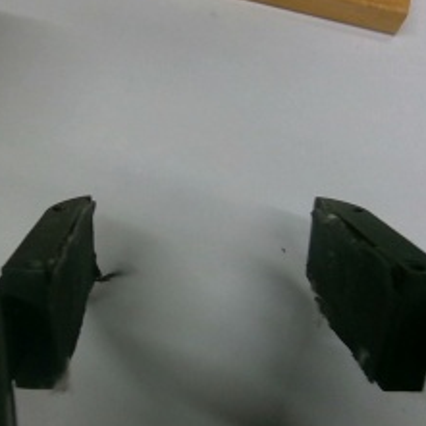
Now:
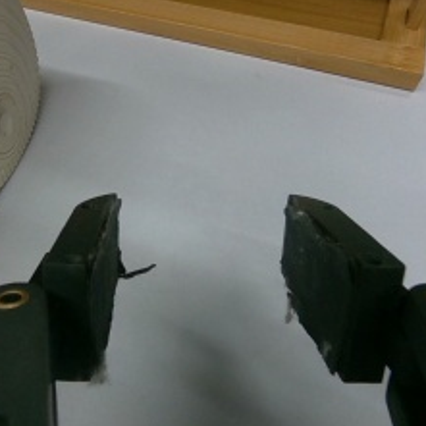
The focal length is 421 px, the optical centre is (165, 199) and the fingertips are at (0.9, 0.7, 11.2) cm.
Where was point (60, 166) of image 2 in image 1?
out of view
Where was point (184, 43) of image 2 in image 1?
out of view
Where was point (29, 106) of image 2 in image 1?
out of view
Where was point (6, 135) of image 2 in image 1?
out of view
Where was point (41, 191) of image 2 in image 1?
out of view
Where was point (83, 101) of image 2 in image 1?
out of view
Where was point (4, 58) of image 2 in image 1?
out of view
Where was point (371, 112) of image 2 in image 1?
[346, 60]
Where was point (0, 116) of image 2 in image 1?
out of view
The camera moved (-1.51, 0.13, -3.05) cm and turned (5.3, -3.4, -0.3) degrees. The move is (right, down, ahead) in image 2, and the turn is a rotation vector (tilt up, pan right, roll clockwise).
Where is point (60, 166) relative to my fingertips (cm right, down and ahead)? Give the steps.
Same point in image 1: out of view, so can't triangulate
Depth by eye: about 17.4 cm
Right of the camera = (x - centre x) * depth / focal length = (60 - 165) * 17.4 / 421 = -4.3 cm
Down from the camera = (y - centre y) * depth / focal length = (166 - 199) * 17.4 / 421 = -1.4 cm
From the fingertips = (right, down, depth) - fingertips = (-4.3, -1.4, 17.4) - (0.9, 0.7, 11.2) = (-5.2, -2.1, 6.2) cm
Would closing now pinch that exact spot? no
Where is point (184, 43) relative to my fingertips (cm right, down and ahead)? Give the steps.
Same point in image 1: out of view, so can't triangulate
Depth by eye: about 21.9 cm
Right of the camera = (x - centre x) * depth / focal length = (184 - 165) * 21.9 / 421 = 1.0 cm
Down from the camera = (y - centre y) * depth / focal length = (43 - 199) * 21.9 / 421 = -8.1 cm
From the fingertips = (right, down, depth) - fingertips = (1.0, -8.1, 21.9) - (0.9, 0.7, 11.2) = (0.1, -8.8, 10.7) cm
Would closing now pinch that exact spot? no
